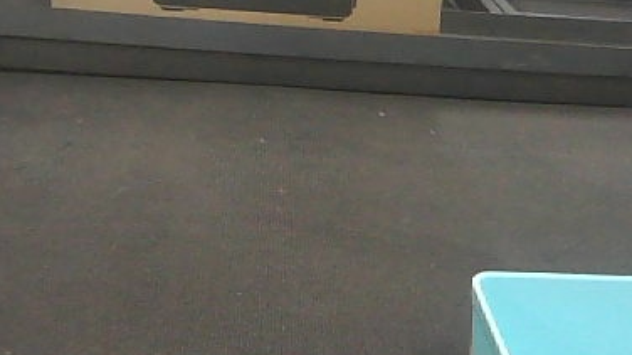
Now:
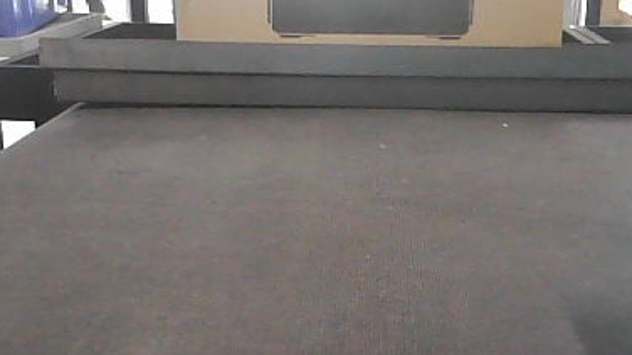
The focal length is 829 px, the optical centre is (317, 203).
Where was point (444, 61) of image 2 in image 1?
[326, 44]
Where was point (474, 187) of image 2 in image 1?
[346, 199]
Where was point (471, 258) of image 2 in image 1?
[335, 295]
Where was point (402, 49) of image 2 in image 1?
[285, 30]
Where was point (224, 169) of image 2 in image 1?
[102, 168]
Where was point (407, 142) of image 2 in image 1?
[286, 134]
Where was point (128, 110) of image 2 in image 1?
[1, 77]
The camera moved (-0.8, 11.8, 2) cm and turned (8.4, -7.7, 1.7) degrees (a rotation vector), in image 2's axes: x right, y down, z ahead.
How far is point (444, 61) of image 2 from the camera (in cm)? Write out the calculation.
In image 1: (326, 44)
Lens distortion: small
Without the rotation = (326, 44) rotated by (-8.4, 7.7, -1.7) degrees = (434, 165)
Parallax in y = 165 - 61 = 104 px
Pixels from centre = 165 - 203 = -38 px
Depth = (focal length * move down - pixels from centre * move ahead) / parallax = (829 * 11.8 - (-38) * 2) / 104 = (9782.2 - (-76)) / 104 = 9858.2 / 104 = 94.8 cm
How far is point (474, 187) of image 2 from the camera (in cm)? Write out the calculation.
In image 1: (346, 199)
Lens distortion: small
Without the rotation = (346, 199) rotated by (-8.4, 7.7, -1.7) degrees = (462, 320)
Parallax in y = 320 - 187 = 133 px
Pixels from centre = 320 - 203 = 117 px
Depth = (focal length * move down - pixels from centre * move ahead) / parallax = (829 * 11.8 - 117 * 2) / 133 = (9782.2 - 234) / 133 = 9548.2 / 133 = 71.8 cm
